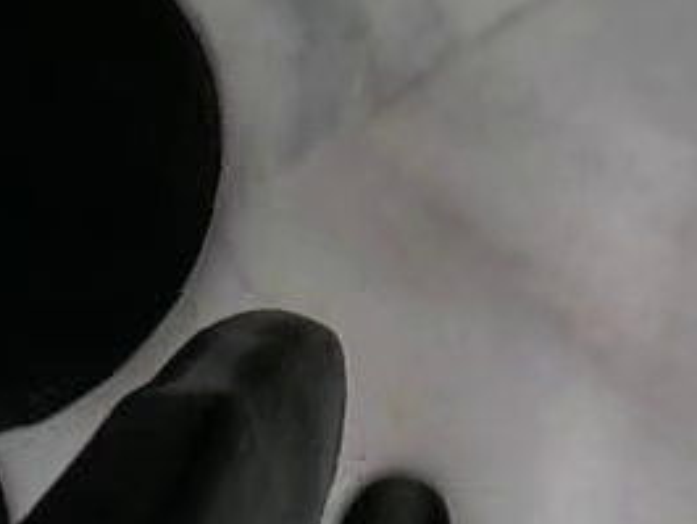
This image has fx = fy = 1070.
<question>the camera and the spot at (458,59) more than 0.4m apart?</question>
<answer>yes</answer>
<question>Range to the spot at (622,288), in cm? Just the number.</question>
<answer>61.1</answer>
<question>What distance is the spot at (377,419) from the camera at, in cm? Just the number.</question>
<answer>63.3</answer>
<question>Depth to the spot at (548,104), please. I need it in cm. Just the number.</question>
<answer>61.6</answer>
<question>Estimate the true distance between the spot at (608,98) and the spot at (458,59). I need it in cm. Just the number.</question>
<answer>9.2</answer>
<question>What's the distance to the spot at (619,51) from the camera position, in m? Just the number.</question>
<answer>0.609</answer>
